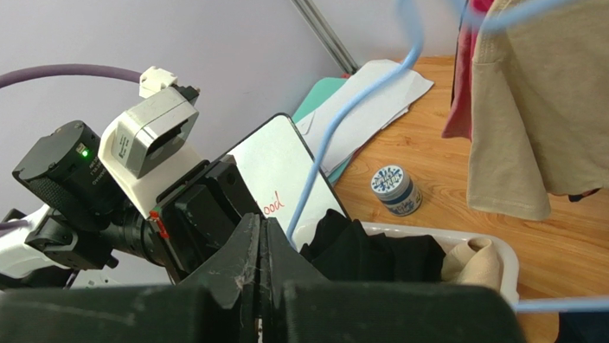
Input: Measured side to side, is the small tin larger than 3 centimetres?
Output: Yes
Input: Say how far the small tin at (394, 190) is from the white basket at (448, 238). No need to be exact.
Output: About 17 centimetres
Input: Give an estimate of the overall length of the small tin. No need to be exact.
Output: About 9 centimetres
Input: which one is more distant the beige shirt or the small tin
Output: The small tin
